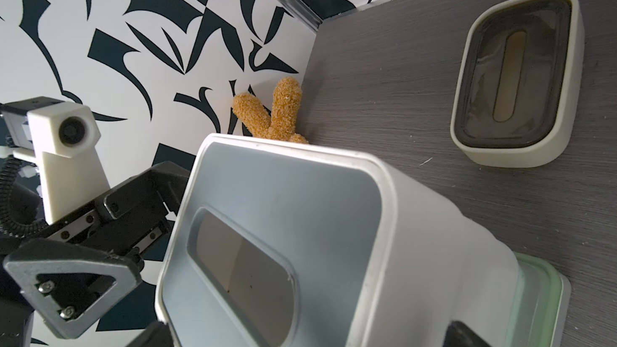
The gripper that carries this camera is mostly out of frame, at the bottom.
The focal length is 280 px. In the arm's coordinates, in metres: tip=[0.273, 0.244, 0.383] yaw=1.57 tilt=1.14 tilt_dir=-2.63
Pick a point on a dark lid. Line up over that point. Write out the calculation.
Dark lid: at (512, 75)
Spot straight below the gripper: (315, 334)
Gap right in the picture ≈ 0.054 m
Gap up in the picture ≈ 0.263 m
Picture right, in the arm's axes = (cos(yaw), sin(yaw)) = (cos(1.57), sin(1.57)) = (0.001, 1.000)
Picture up, in the arm's axes = (-sin(yaw), cos(yaw)) = (-1.000, 0.001)
Move = gap right · picture right + gap up · picture up = 0.054 · (0.001, 1.000) + 0.263 · (-1.000, 0.001) = (-0.263, 0.054) m
New position = tip + move = (0.273, 0.244) + (-0.263, 0.054) = (0.010, 0.298) m
Length of the move = √((-0.263)² + 0.054²) = 0.268 m
Lined up before moving (within 0.02 m)? 0.268 ≥ 0.02, so no
